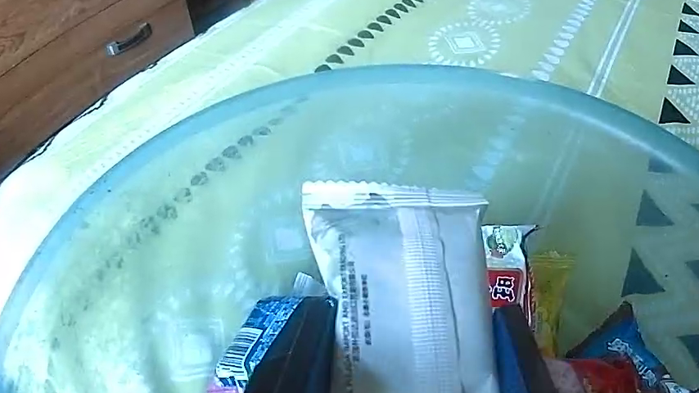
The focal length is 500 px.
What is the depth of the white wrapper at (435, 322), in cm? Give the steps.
Physical size ≈ 3.5 cm
Edge pixels: (336, 329), (491, 319)
Size in the image = sqrt((491 - 336)^2 + (329 - 319)^2) = 155 px
Depth = focal length * physical size / size in the image = 500 * 3.5 / 155 = 11.3 cm
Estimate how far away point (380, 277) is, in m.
0.114
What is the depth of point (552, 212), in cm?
29.0
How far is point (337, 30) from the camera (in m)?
0.506
